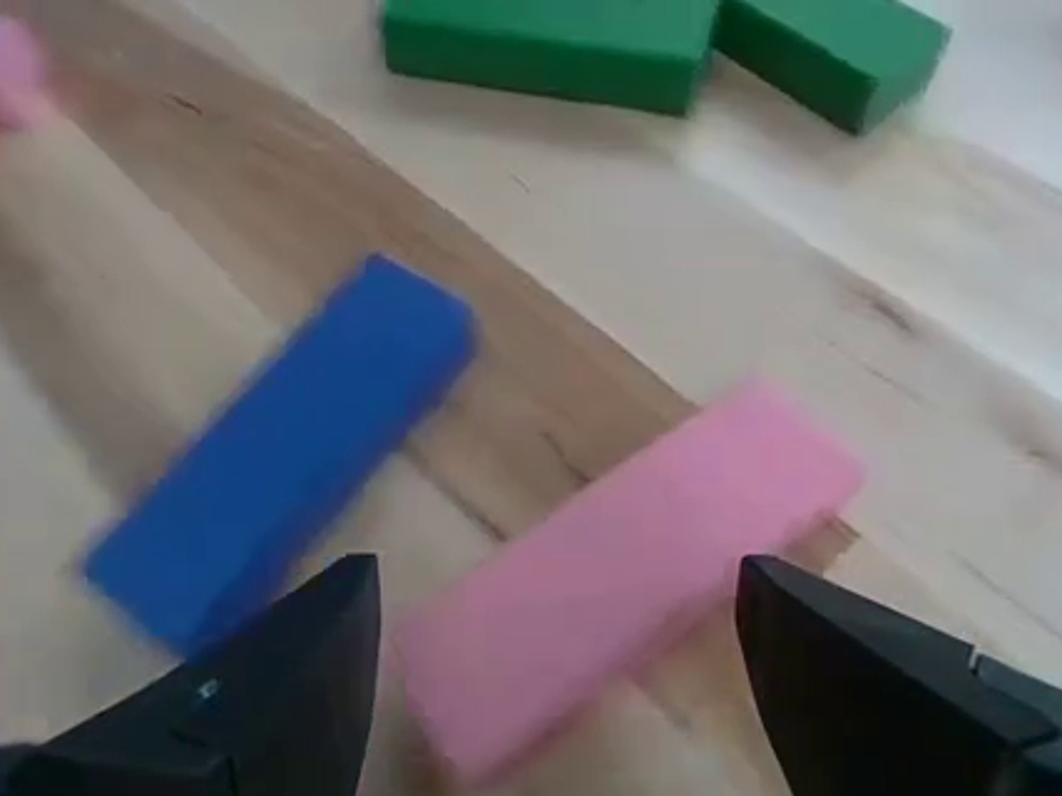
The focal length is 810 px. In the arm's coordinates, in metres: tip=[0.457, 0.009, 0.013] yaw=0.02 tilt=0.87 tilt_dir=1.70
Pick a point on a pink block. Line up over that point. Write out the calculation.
Pink block: pixel (615, 575)
Where the gripper would land: (586, 612)
Gap right in the image ≈ 0.004 m
Gap up in the image ≈ 0.006 m
Image right, in the arm's axes = (cos(yaw), sin(yaw)) = (cos(0.02), sin(0.02)) = (1.000, 0.020)
Image up, in the arm's axes = (-sin(yaw), cos(yaw)) = (-0.020, 1.000)
Move = gap right · image right + gap up · image up = 0.004 · (1.000, 0.020) + 0.006 · (-0.020, 1.000) = (0.004, 0.006) m
Goal = tip + move = (0.457, 0.009) + (0.004, 0.006) = (0.461, 0.015) m
Distance to move = √(0.004² + 0.006²) = 0.007 m
Lined up before moving (within 0.02 m)? 0.007 < 0.02, so yes
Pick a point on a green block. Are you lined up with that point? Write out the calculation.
Green block: pixel (846, 53)
Where the gripper would land: (586, 612)
Gap right in the image ≈ 0.058 m
Gap up in the image ≈ 0.113 m
Image right, in the arm's axes = (cos(yaw), sin(yaw)) = (cos(0.02), sin(0.02)) = (1.000, 0.020)
Image up, in the arm's axes = (-sin(yaw), cos(yaw)) = (-0.020, 1.000)
Move = gap right · image right + gap up · image up = 0.058 · (1.000, 0.020) + 0.113 · (-0.020, 1.000) = (0.056, 0.114) m
Goal = tip + move = (0.457, 0.009) + (0.056, 0.114) = (0.513, 0.123) m
Distance to move = √(0.056² + 0.114²) = 0.127 m
Lined up (within 0.02 m)? 0.127 ≥ 0.02, so no
